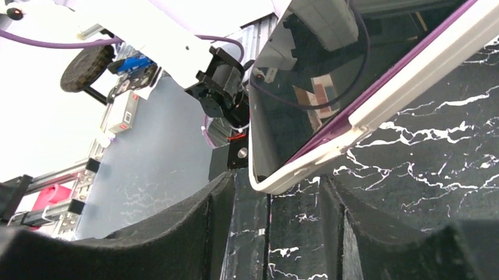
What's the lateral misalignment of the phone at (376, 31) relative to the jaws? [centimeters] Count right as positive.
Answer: 3.0
